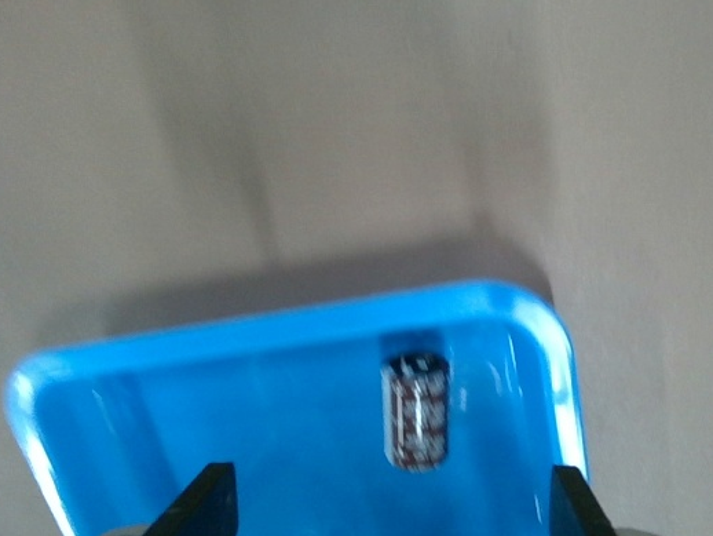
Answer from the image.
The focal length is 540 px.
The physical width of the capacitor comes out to 0.028 m.
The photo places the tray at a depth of 0.274 m.
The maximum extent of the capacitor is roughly 0.053 m.
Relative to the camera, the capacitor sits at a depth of 0.230 m.
